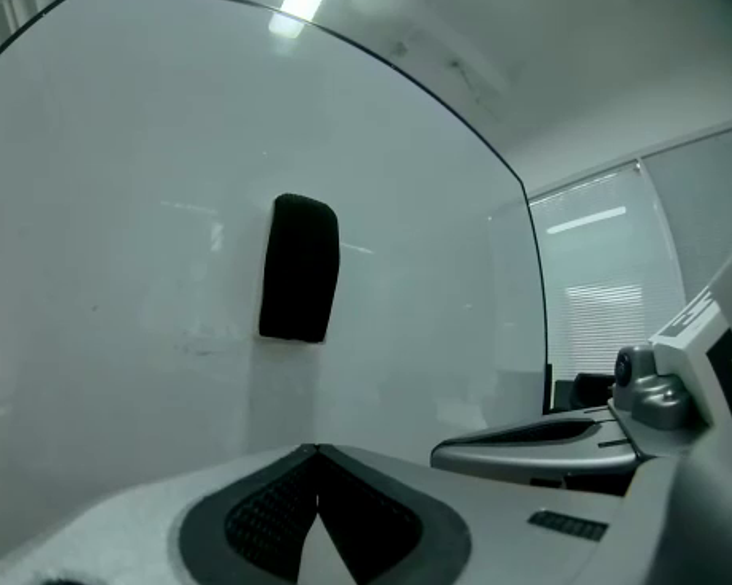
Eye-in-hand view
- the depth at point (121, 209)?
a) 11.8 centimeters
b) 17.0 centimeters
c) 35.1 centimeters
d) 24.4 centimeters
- a
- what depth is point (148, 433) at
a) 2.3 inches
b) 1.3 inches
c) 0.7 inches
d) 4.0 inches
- d
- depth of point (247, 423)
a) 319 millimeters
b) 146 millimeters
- b
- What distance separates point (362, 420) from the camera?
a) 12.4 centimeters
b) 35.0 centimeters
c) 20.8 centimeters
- c
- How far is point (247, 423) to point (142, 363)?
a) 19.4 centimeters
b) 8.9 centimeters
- b
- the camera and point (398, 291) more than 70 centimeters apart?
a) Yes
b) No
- b
